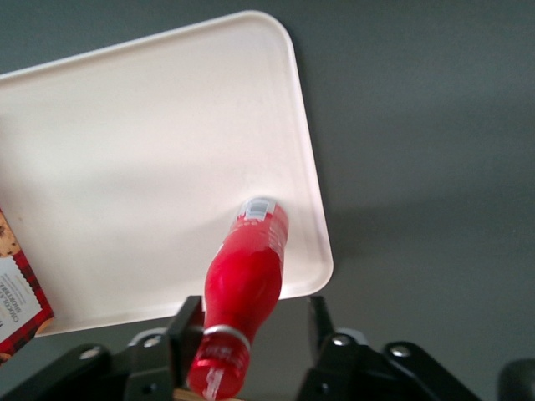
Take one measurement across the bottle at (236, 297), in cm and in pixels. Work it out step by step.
Actual span ~ 4.0 cm
Edges: (205, 285), (271, 312)
Apparent span = sqrt((271 - 205)**2 + (312 - 285)**2) = 71 px
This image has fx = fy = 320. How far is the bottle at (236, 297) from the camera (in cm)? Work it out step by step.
Distance from the camera = focal length * actual span / apparent span = 320 * 4.0 / 71 = 18.0 cm
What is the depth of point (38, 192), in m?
0.316
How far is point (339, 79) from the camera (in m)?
0.276
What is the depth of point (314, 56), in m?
0.271
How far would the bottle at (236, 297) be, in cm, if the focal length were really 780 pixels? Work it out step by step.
Distance from the camera = focal length * actual span / apparent span = 780 * 4.0 / 71 = 43.9 cm
